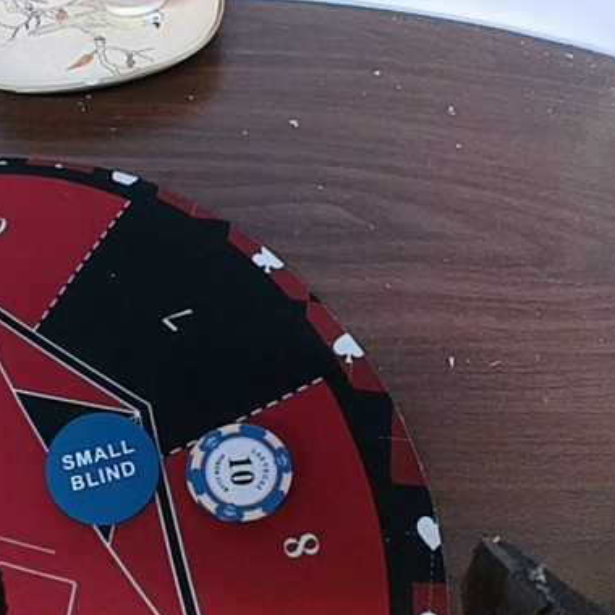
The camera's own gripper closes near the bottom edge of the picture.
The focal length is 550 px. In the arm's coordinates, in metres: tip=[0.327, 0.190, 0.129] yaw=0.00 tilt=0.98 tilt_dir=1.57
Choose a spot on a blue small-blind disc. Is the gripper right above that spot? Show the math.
Blue small-blind disc: pixel (102, 468)
Spot straight below the gripper: (241, 593)
Gap right in the image ≈ -0.057 m
Gap up in the image ≈ 0.050 m
Image right, in the arm's axes = (cos(yaw), sin(yaw)) = (cos(0.00), sin(0.00)) = (1.000, 0.000)
Image up, in the arm's axes = (-sin(yaw), cos(yaw)) = (0.000, 1.000)
Move = gap right × image right + gap up × image up = -0.057 × (1.000, 0.000) + 0.050 × (0.000, 1.000) = (-0.057, 0.050) m
Target = tip + move = (0.327, 0.190) + (-0.057, 0.050) = (0.270, 0.240) m
Distance to move = √((-0.057)² + 0.050²) = 0.076 m
Lined up (within 0.02 m)? 0.076 ≥ 0.02, so no
